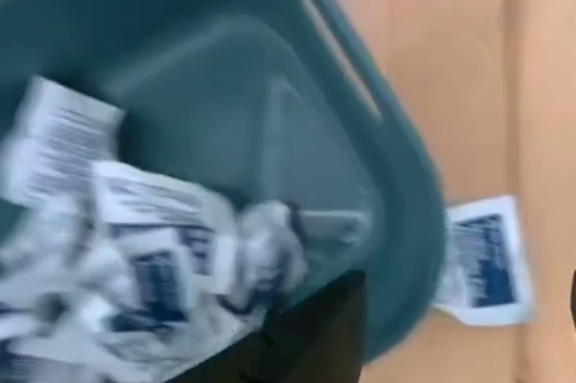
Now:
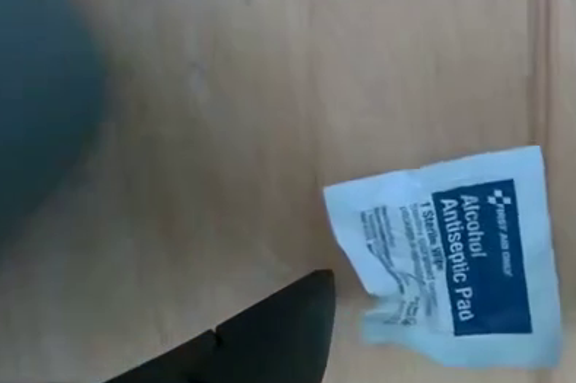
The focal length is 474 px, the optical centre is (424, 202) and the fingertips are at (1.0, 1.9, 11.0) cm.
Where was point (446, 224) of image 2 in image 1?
[464, 240]
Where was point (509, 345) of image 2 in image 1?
[501, 312]
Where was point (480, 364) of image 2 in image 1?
[485, 325]
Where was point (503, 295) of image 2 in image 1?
[497, 281]
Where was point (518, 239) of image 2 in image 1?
[504, 248]
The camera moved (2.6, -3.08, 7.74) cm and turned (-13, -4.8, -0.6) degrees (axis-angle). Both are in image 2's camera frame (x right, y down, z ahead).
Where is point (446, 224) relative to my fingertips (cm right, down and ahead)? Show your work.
Same point in image 1: (464, 240)
Lens distortion: small
Without the rotation = (464, 240) rotated by (13, 4.8, 0.6) degrees = (505, 132)
Parallax in y = 132 - 224 = -92 px
Pixels from centre = 132 - 202 = -70 px
Depth = (focal length · move down - pixels from centre · move ahead) / parallax = (474 · (-3.08) - (-70) · 7.74) / (-92) = (-1459.92 - (-541.8)) / (-92) = -918.12 / (-92) = 10.0 cm
Right of the camera = (x - centre x) · depth / focal length = (446 - 424) · 10.0 / 474 = 0.5 cm
Down from the camera = (y - centre y) · depth / focal length = (224 - 202) · 10.0 / 474 = 0.5 cm
From the fingertips = (right, down, depth) - fingertips = (0.5, 0.5, 10.0) - (1.0, 1.9, 11.0) = (-0.5, -1.4, -1.0) cm
If I closed now, would that point be between the fingertips? maybe
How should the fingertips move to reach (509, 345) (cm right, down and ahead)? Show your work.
Same point in image 1: (501, 312)
Lens distortion: small
Without the rotation = (501, 312) rotated by (13, 4.8, 0.6) degrees = (539, 204)
Parallax in y = 204 - 345 = -141 px
Pixels from centre = 204 - 202 = 2 px
Depth = (focal length · move down - pixels from centre · move ahead) / parallax = (474 · (-3.08) - 2 · 7.74) / (-141) = (-1459.92 - 15.48) / (-141) = -1475.4 / (-141) = 10.5 cm
Right of the camera = (x - centre x) · depth / focal length = (509 - 424) · 10.5 / 474 = 1.9 cm
Down from the camera = (y - centre y) · depth / focal length = (345 - 202) · 10.5 / 474 = 3.2 cm
From the fingertips = (right, down, depth) - fingertips = (1.9, 3.2, 10.5) - (1.0, 1.9, 11.0) = (0.9, 1.3, -0.5) cm
If I closed now, would that point be between the fingertips? maybe
